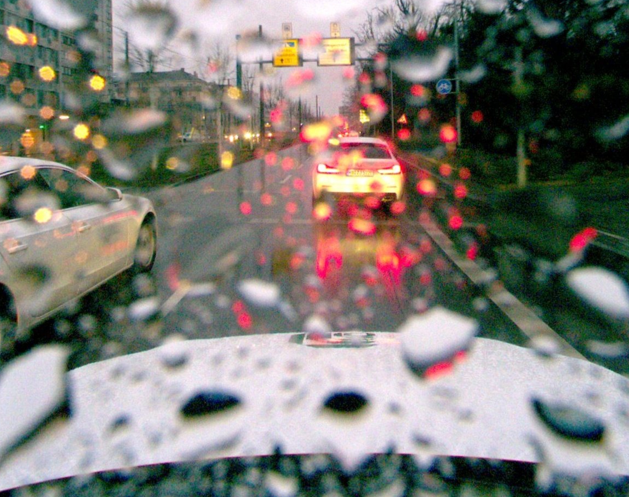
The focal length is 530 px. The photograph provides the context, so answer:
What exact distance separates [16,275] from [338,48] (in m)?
30.0

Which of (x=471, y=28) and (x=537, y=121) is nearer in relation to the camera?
(x=537, y=121)

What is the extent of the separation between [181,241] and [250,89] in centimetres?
2543

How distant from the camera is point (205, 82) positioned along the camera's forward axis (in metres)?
27.0

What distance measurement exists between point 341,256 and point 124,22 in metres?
12.0

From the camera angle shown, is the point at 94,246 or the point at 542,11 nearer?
the point at 94,246

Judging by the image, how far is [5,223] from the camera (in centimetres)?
375

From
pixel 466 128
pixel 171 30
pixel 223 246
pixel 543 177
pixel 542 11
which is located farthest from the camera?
pixel 542 11

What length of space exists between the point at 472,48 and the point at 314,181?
14414mm

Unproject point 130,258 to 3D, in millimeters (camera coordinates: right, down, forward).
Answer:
(-1857, 81, 5581)

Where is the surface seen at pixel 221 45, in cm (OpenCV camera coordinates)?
(-556, -1203, 3053)

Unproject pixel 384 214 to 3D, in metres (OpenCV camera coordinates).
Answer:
(1.32, -0.62, 9.86)

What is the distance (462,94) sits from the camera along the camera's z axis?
20873 millimetres

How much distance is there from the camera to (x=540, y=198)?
1244cm

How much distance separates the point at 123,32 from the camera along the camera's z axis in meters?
17.2

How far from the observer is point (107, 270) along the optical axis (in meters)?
4.95

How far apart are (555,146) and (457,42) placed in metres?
5.98

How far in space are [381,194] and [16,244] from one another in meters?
6.97

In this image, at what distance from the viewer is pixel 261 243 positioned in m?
33.5

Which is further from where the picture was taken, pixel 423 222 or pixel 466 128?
pixel 466 128

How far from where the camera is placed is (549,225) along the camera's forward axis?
30.3 ft

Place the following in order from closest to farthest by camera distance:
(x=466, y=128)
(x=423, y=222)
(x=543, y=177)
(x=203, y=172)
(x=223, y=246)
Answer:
(x=223, y=246), (x=423, y=222), (x=543, y=177), (x=203, y=172), (x=466, y=128)

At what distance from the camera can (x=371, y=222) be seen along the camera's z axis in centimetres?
984
